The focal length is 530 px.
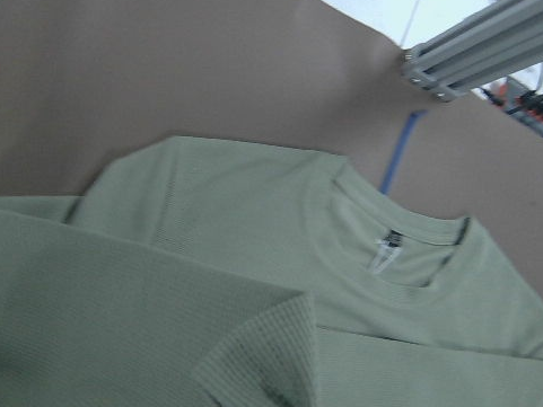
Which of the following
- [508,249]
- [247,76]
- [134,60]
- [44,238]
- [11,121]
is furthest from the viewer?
[508,249]

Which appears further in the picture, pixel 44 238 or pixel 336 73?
pixel 336 73

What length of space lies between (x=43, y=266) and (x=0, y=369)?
0.070m

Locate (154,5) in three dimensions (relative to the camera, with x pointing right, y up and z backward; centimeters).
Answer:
(-9.9, 16.8, -43.7)

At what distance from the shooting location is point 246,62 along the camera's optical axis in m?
0.456

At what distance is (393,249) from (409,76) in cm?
16.8

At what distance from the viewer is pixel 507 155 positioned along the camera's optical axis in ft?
1.737

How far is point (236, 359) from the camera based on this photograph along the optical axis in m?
0.191

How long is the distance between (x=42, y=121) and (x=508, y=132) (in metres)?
0.438

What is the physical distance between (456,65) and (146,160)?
1.026ft

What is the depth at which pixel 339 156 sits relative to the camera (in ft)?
1.549

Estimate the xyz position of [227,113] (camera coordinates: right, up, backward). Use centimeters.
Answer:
(-3.8, 7.7, -44.7)

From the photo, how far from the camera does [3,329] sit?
345 millimetres

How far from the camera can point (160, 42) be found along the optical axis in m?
0.435

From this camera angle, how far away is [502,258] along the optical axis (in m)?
0.512

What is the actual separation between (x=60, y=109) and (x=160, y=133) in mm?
79

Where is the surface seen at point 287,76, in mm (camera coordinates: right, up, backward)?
(14, 114, -466)

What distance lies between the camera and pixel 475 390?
1.593 ft

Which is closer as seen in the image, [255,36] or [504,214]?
[255,36]

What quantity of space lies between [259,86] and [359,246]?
16.7 centimetres

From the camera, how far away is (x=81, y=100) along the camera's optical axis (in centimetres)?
41.1

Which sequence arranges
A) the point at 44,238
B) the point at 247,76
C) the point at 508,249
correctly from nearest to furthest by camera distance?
1. the point at 44,238
2. the point at 247,76
3. the point at 508,249

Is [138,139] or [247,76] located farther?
[247,76]
